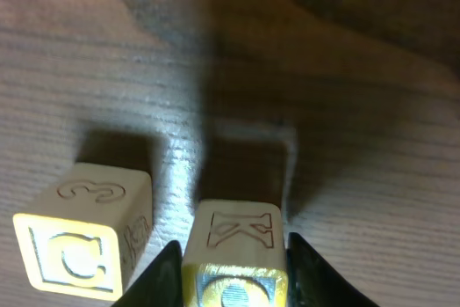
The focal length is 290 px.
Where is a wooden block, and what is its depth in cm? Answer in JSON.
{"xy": [234, 259], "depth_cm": 8.0}
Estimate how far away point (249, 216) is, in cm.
9.6
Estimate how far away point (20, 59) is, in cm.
8.9
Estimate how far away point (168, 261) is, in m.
0.08
